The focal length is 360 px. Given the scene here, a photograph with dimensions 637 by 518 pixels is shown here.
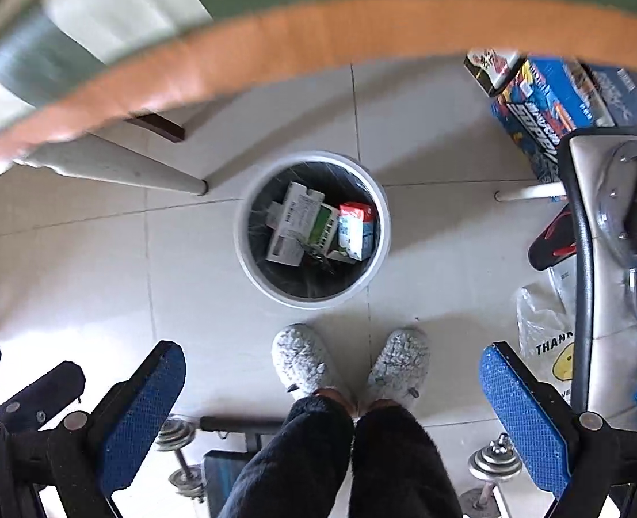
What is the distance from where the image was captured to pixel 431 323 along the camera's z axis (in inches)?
31.52

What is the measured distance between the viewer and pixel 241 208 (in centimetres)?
59.5

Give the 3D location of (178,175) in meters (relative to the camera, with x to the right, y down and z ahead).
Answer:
(-0.330, -0.192, 0.776)

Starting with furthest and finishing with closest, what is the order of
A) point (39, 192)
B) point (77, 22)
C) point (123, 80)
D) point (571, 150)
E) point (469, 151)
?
1. point (39, 192)
2. point (469, 151)
3. point (571, 150)
4. point (123, 80)
5. point (77, 22)

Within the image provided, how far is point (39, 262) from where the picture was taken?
41.46 inches

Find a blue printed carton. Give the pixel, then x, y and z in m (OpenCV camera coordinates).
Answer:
[548, 111], at (0.441, -0.280, 0.537)

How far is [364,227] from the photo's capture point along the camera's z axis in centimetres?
59.1

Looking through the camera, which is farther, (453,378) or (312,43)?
(453,378)

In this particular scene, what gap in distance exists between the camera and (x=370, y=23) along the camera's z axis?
0.477 ft

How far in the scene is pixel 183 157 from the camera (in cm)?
92.2

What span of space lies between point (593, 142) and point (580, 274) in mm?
172

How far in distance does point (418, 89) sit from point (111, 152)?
28.29 inches

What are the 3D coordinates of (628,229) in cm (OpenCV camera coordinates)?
(39.2, -3.2, 32.2)

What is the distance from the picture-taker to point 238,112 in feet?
2.92

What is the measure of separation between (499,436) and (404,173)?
72.5cm

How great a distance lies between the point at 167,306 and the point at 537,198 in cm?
102.0

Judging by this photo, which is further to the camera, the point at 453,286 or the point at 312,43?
the point at 453,286

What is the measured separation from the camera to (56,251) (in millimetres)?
1029
